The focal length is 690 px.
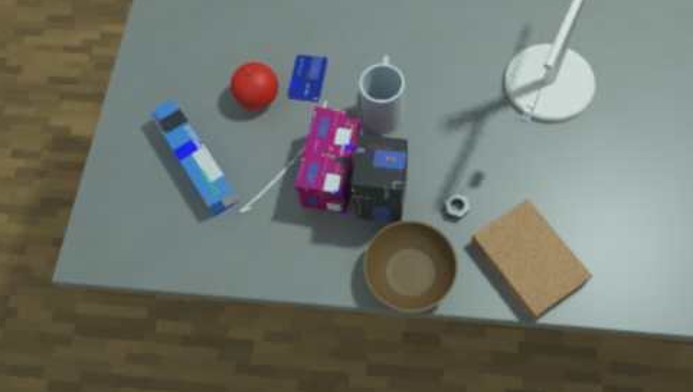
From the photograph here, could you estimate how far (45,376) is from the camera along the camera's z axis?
1632mm

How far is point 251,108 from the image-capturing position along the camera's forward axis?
108.9 cm

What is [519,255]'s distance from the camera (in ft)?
3.17

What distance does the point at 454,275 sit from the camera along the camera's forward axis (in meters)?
0.95

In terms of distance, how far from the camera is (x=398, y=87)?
3.443 feet

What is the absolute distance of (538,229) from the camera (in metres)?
0.98

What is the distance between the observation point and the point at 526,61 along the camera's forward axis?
1.10 meters

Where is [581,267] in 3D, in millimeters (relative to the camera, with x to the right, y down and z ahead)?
(321, 97, 953)

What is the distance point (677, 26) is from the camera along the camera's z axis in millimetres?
1122

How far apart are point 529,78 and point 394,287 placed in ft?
1.31

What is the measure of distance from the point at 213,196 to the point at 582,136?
0.57 metres

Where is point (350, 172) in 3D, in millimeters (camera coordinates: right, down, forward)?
(7, -35, 1012)

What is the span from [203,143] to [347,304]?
1.142ft

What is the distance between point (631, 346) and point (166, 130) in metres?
1.12

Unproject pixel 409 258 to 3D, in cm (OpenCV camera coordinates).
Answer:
(9.1, 8.9, 100.2)

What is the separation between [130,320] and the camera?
1667 mm
